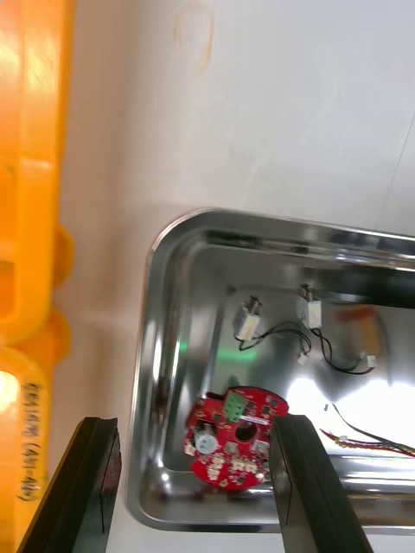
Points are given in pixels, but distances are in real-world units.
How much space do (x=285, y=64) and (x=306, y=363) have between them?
0.682 ft

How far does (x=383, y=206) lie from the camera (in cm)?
23.0

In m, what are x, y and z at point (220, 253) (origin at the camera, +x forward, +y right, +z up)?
(0.230, 0.015, 0.010)

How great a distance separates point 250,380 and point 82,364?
12.8 centimetres

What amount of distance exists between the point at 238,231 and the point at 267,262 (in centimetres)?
4.9

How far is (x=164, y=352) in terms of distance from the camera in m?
0.245

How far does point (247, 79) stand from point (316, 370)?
0.701 ft

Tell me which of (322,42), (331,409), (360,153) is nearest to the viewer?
(322,42)

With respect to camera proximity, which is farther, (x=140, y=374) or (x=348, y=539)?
(x=140, y=374)

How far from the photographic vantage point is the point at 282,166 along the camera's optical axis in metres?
0.217

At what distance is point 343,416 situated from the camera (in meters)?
0.285

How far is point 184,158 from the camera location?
0.211m

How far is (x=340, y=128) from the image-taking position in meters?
0.211

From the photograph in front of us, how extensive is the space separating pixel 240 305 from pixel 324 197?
93 mm

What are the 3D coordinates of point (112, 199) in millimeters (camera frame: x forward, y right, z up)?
(216, -55, 44)

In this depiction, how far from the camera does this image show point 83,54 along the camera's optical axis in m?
0.189

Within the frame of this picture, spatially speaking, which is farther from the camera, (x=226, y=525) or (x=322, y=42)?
(x=226, y=525)

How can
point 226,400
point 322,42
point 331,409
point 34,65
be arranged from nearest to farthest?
point 34,65 → point 322,42 → point 226,400 → point 331,409

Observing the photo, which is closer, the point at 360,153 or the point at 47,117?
the point at 47,117

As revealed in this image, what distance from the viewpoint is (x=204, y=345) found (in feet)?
0.827

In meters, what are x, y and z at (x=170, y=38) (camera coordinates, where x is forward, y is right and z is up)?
(0.190, -0.016, 0.130)

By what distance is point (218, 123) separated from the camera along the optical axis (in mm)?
206

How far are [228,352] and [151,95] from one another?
181 millimetres
